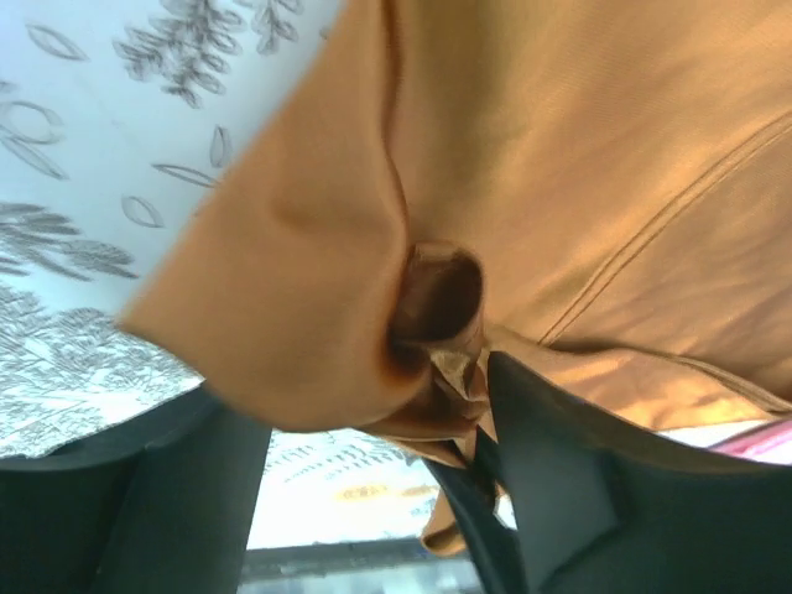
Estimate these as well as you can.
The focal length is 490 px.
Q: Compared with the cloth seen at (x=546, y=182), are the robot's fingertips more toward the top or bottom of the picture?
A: bottom
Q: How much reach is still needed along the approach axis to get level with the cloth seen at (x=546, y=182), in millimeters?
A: 9
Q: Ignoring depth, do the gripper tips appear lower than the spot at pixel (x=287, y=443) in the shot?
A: no
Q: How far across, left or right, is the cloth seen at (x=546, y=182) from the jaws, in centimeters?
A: right 3.7
